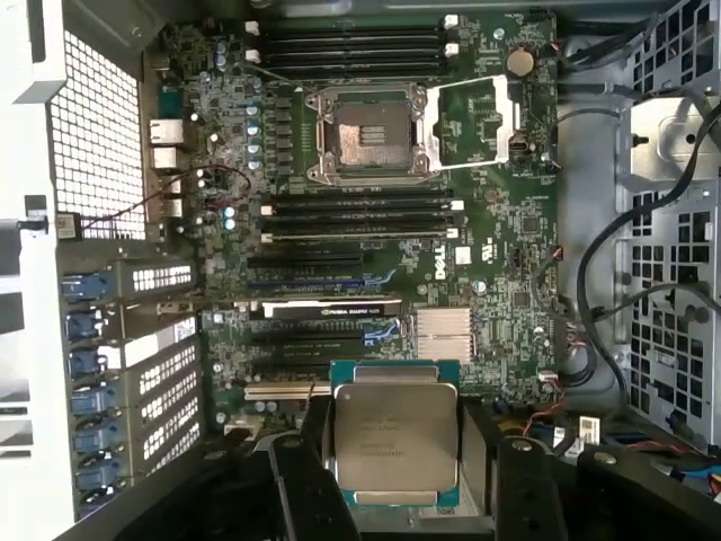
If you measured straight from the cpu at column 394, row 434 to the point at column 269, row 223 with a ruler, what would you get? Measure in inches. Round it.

approximately 9 in

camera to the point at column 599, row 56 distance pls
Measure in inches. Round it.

approximately 14 in

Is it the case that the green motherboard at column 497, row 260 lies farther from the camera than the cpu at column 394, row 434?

yes

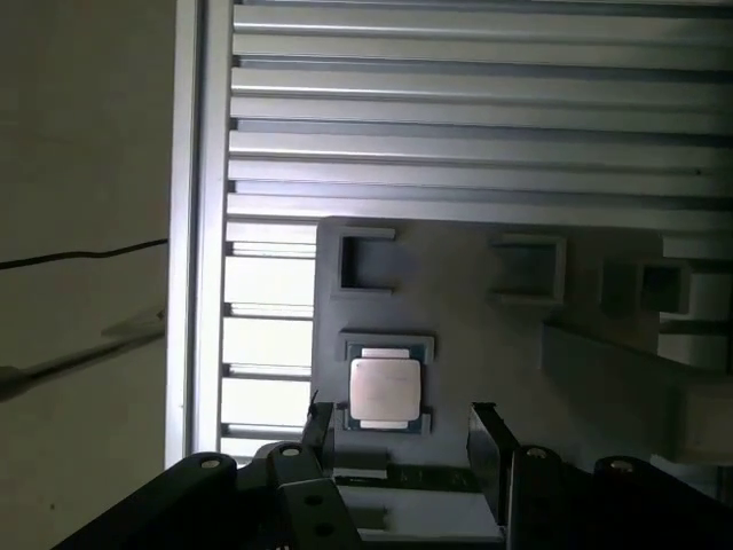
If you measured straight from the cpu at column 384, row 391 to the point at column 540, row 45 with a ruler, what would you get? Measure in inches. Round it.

approximately 9 in

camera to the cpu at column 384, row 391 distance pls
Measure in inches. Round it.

approximately 11 in

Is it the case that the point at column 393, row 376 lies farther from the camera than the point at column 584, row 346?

yes

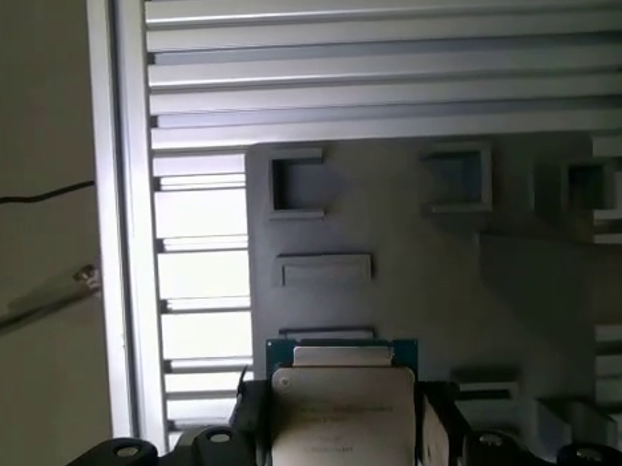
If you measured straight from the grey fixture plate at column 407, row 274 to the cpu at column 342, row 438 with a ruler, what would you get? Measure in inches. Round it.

approximately 7 in

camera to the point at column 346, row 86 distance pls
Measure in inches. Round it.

approximately 13 in

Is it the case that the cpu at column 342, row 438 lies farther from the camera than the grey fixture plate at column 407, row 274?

no

